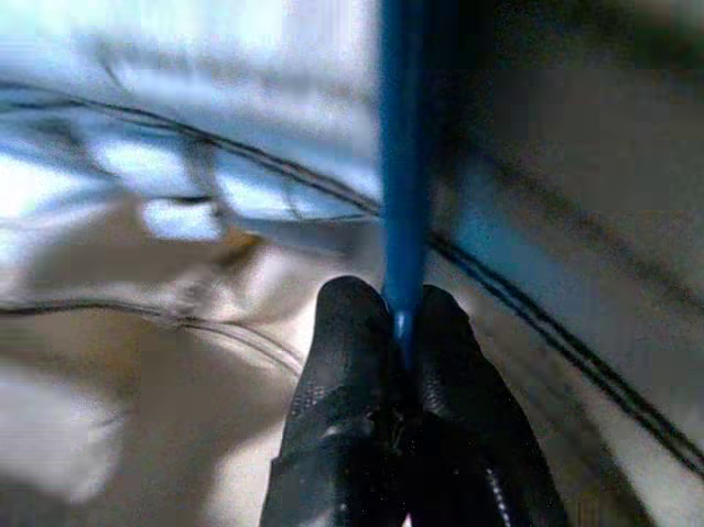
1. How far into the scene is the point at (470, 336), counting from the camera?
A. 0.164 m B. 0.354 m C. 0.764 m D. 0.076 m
D
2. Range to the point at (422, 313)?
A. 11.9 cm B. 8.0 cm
B
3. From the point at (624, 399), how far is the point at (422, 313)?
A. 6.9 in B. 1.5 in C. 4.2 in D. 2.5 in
B
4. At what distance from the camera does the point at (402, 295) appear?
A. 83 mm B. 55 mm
A
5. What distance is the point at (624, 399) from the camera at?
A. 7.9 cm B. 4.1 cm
A
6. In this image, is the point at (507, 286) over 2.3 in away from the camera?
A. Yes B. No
A
